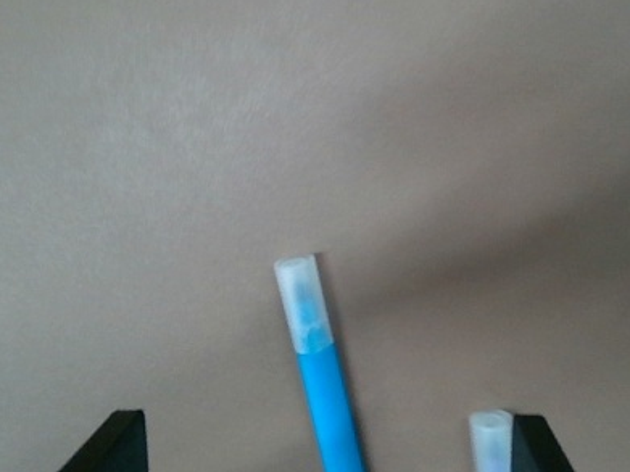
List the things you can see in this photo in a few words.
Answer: blue marker, another pale-capped item, black gripper tips, greyish surface
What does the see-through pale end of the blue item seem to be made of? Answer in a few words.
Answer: translucent plastic
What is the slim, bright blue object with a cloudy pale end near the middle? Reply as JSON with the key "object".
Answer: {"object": "marker"}
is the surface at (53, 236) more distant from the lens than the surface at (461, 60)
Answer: Yes
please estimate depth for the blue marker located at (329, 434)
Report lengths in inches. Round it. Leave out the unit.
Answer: 10
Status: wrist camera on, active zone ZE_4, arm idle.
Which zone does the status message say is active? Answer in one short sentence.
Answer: The active zone is ZE_4.
